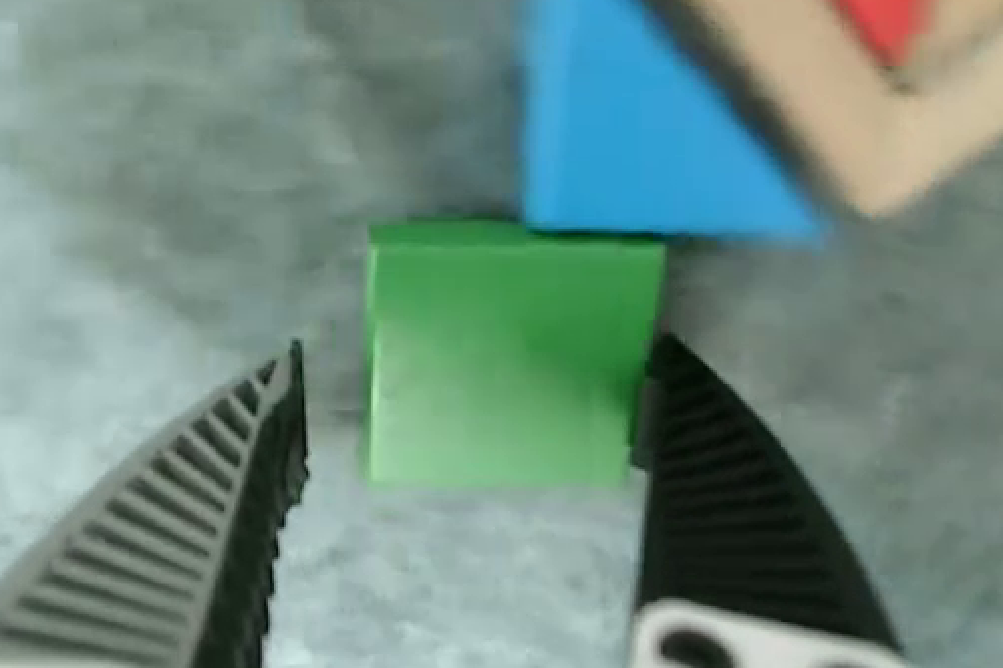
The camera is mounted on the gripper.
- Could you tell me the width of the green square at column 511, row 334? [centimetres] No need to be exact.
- That'd be about 3 centimetres.
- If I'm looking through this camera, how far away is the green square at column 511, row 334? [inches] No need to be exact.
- Close to 4 inches.
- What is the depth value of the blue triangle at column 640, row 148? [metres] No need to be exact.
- The depth is 0.10 metres.
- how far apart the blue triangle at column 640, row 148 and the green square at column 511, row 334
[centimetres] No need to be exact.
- They're about 3 centimetres apart.
